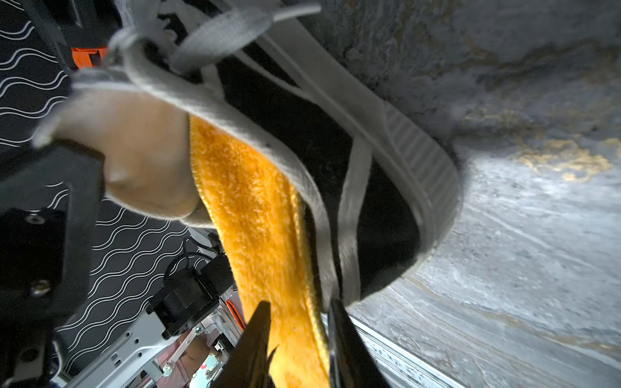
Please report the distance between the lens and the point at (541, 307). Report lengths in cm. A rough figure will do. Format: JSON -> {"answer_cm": 11}
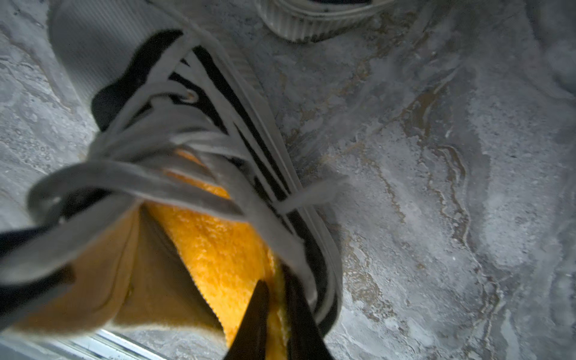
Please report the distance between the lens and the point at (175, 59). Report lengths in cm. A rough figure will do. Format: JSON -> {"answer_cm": 11}
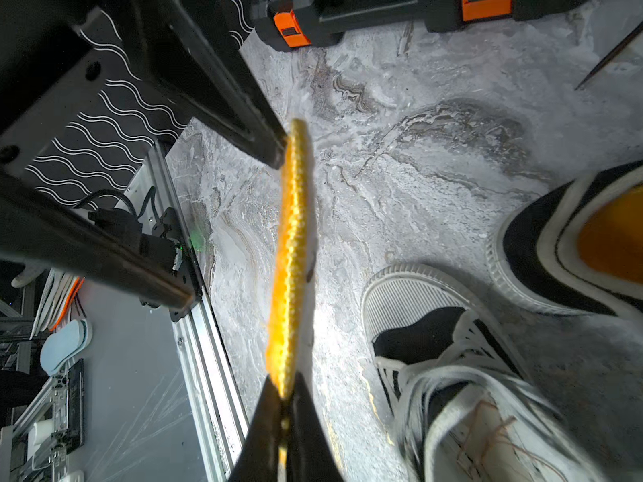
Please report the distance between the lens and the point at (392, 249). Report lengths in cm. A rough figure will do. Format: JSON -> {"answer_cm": 28}
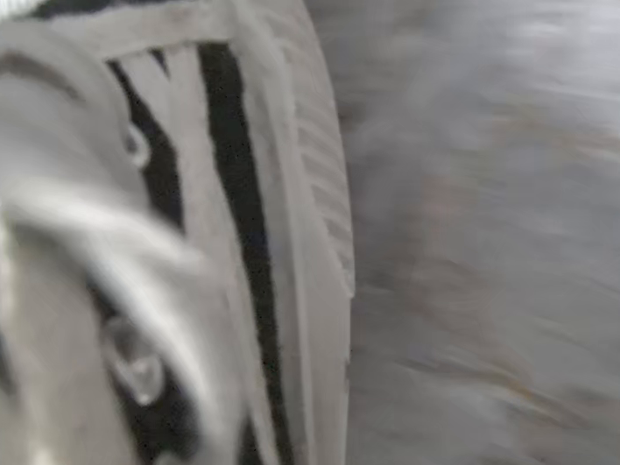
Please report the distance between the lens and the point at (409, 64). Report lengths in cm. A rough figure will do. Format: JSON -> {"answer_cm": 16}
